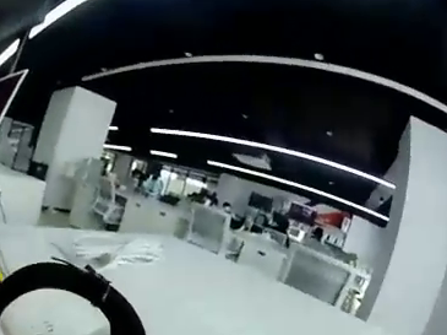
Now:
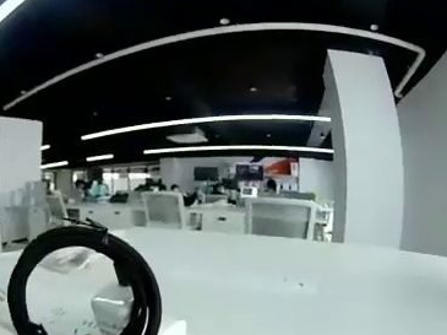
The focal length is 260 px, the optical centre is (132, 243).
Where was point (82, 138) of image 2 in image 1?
[151, 130]
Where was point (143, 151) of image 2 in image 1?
[207, 161]
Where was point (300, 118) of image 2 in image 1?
[366, 176]
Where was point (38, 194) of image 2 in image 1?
[93, 171]
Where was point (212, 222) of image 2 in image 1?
[251, 254]
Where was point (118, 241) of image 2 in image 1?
[118, 296]
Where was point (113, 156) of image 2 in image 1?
[176, 156]
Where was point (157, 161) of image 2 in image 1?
[217, 174]
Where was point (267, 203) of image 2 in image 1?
[309, 254]
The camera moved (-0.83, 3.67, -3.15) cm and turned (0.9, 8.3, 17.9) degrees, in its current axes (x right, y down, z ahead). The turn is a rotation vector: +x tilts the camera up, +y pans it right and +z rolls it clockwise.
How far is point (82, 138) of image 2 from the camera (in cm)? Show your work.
Match in image 1: (151, 130)
Lens distortion: too large to triangulate
Depth by eye ≈ 502.7 cm
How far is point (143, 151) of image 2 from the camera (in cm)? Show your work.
Match in image 1: (207, 161)
Lens distortion: too large to triangulate
Depth by eye ≈ 495.4 cm
